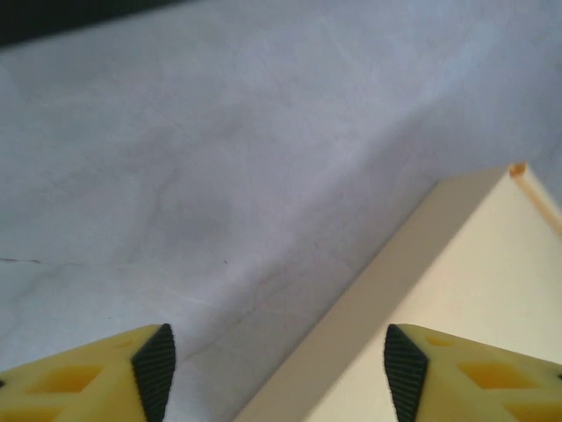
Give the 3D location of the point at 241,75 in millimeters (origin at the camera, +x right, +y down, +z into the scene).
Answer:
(-14, -56, 141)

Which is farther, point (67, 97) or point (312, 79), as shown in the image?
point (312, 79)

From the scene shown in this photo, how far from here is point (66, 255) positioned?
0.411 feet

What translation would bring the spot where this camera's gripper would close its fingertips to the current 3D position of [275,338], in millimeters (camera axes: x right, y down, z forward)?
(-1, 17, 50)

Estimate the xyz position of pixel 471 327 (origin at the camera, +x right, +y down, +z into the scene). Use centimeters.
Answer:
(6.6, 3.9, 11.6)

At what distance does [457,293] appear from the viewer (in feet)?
0.378

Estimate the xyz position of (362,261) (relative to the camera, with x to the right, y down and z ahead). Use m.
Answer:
(0.038, 0.022, 0.152)

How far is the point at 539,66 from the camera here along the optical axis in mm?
177

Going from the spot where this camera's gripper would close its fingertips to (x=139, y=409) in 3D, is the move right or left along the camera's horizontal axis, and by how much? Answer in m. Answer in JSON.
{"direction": "left", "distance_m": 0.029}

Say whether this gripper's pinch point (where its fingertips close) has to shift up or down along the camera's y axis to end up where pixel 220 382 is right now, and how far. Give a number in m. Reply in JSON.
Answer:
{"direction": "down", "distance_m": 0.033}

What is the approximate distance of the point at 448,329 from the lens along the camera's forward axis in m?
0.114

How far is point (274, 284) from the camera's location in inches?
5.62

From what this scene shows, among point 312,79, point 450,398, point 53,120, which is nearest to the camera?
point 450,398

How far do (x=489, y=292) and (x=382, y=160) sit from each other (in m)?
0.068

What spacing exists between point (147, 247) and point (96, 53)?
76 mm

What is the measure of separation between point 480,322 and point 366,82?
107mm

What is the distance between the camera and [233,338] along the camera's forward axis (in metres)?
0.139

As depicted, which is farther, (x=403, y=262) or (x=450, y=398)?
(x=403, y=262)

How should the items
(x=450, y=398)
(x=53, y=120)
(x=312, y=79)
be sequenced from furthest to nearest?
(x=312, y=79) > (x=53, y=120) > (x=450, y=398)

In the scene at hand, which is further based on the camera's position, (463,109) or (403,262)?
(463,109)

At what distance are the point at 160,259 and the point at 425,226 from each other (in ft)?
0.348

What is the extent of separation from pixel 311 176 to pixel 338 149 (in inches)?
0.68

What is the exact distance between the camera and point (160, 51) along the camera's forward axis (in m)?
0.134

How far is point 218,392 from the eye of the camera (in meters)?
0.137

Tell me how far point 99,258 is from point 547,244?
0.542 feet

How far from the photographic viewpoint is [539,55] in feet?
0.579

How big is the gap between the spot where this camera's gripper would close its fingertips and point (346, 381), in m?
0.029
